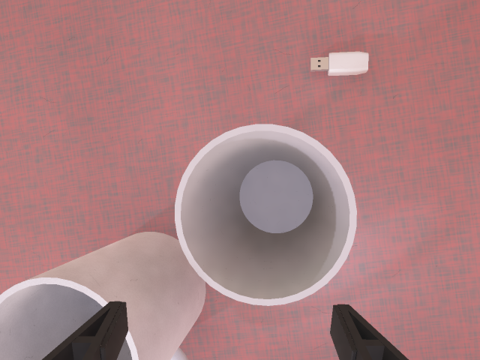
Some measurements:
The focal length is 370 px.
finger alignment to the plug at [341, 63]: 7.2 cm right / 7.5 cm up.
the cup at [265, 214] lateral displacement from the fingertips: 2.3 cm right.
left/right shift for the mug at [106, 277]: 6.1 cm left.
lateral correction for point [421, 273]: Right.
